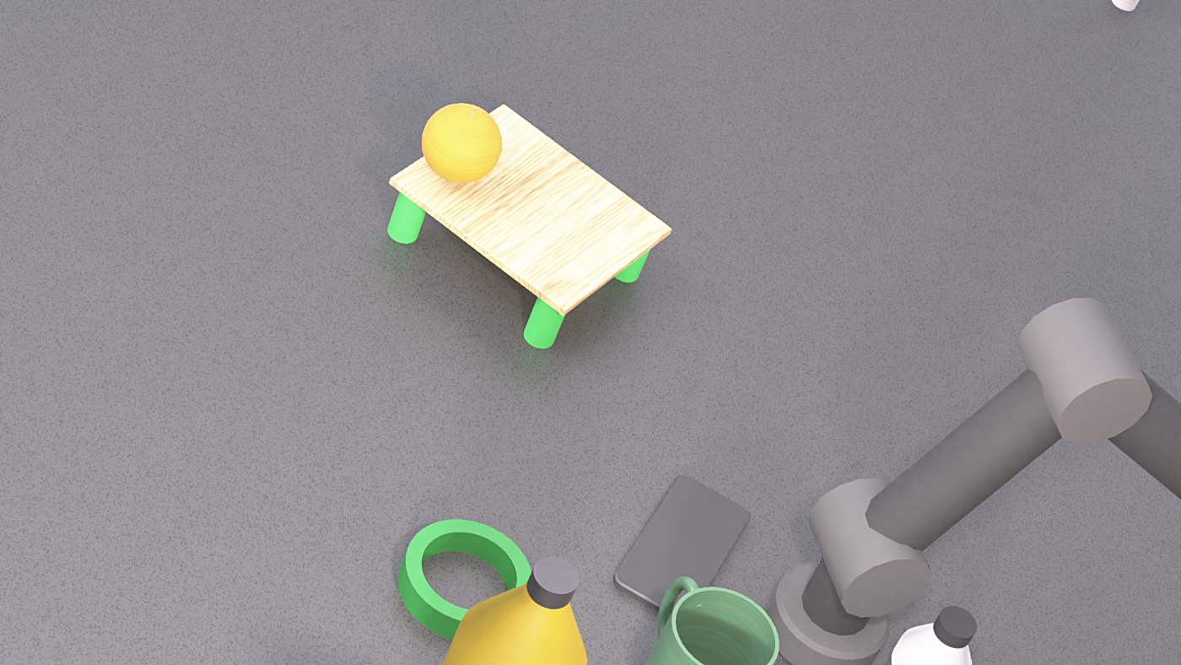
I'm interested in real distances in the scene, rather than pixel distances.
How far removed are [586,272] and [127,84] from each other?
444 mm

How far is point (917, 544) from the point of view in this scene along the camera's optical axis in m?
2.019

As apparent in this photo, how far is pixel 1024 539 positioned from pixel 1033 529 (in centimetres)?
1.7

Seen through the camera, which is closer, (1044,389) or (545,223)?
(1044,389)

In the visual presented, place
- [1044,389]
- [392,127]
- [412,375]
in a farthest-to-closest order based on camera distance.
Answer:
[392,127]
[412,375]
[1044,389]

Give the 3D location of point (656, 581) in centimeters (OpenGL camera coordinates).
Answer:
(5.2, -19.8, -210.7)

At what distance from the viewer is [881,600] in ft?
6.700

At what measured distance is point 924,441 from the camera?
2.323 m

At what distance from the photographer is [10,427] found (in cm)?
203.1

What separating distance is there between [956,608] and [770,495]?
0.897ft

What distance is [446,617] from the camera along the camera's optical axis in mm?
2001

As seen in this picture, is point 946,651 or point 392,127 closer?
point 946,651

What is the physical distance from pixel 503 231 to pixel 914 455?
408 millimetres

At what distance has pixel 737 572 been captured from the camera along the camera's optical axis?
2151mm

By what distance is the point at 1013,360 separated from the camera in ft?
7.985

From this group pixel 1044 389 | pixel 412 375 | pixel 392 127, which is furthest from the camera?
pixel 392 127

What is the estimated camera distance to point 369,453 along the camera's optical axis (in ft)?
6.960

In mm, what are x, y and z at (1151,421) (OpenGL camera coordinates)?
(414, -66, -1961)

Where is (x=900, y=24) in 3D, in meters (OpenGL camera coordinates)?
(0.321, 0.318, -2.749)

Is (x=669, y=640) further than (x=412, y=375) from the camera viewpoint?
No

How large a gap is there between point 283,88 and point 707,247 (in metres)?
0.410

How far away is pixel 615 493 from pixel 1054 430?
0.392m

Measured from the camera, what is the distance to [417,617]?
6.617 feet
